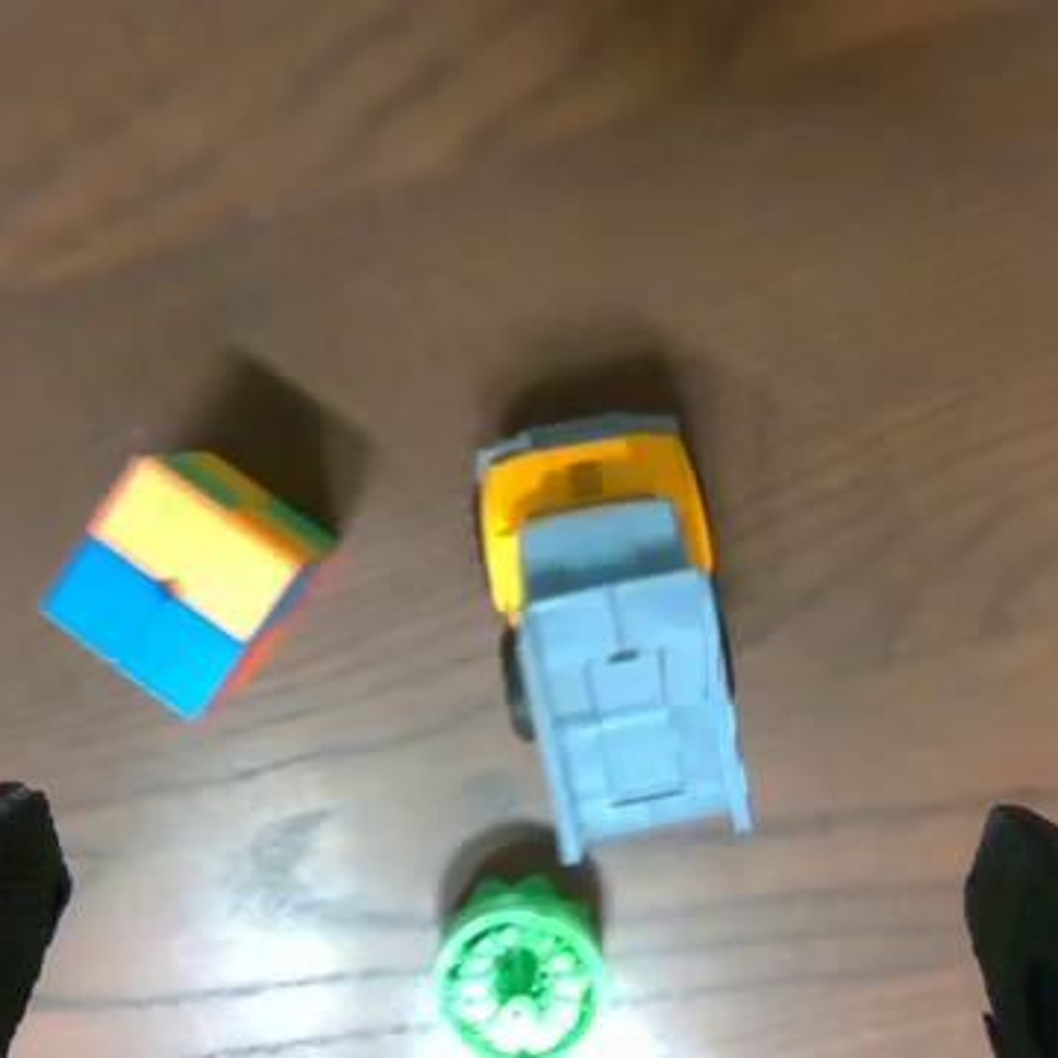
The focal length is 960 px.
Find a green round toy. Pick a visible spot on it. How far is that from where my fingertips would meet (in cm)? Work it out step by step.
Where the fingertips would meet: pixel (497, 875), depth ≈ 9.5 cm
Green round toy: pixel (521, 974), depth ≈ 27.2 cm
Forward = object depth - fingertip depth = 27.2 - 9.5 = 17.7 cm
Right of the fingertips ≈ 0.6 cm
Down from the fingertips ≈ 9.4 cm
Distance = √(forward² + right² + down²) = √(17.7² + 0.6² + 9.4²) = 20.1 cm
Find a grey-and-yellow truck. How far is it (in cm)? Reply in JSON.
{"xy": [615, 636], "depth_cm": 21.2}
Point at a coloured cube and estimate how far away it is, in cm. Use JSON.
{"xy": [183, 577], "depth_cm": 24.1}
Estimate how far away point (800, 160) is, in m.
0.271
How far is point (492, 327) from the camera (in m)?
0.280
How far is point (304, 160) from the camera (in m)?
0.279
